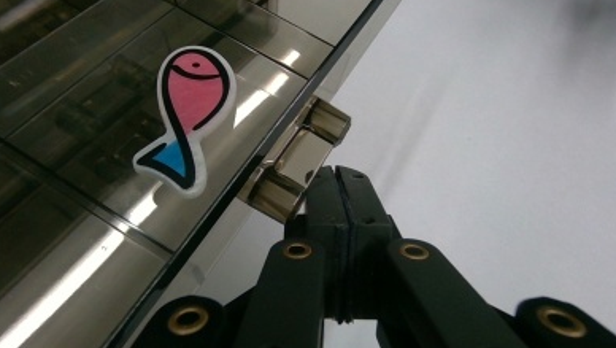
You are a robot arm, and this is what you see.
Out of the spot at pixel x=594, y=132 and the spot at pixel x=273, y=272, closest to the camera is the spot at pixel x=273, y=272.
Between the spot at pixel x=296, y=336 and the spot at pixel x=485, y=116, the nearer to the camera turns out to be the spot at pixel x=296, y=336.
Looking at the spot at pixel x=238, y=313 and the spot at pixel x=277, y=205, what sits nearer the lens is the spot at pixel x=238, y=313.
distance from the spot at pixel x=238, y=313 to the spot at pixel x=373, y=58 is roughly 204 mm
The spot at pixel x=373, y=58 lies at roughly 228 mm from the camera.
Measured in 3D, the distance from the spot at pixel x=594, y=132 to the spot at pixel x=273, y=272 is 256 mm.
